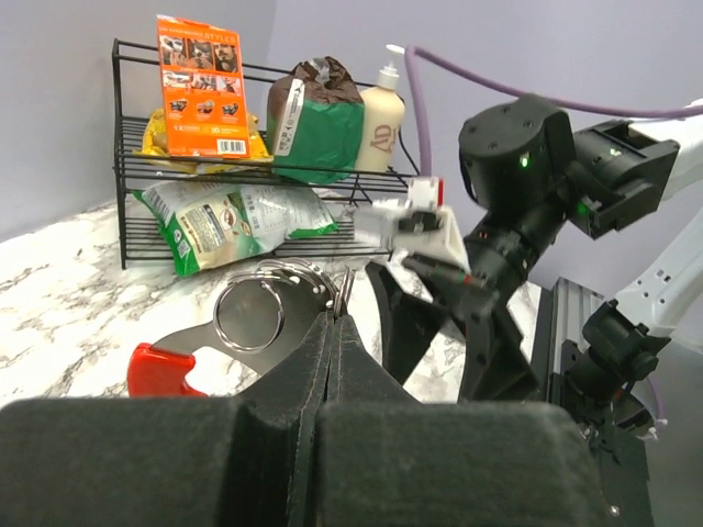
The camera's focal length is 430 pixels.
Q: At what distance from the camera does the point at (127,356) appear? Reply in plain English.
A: Measured from the camera, the point at (127,356) is 0.480 m away.
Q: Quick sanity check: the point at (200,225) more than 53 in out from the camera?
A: no
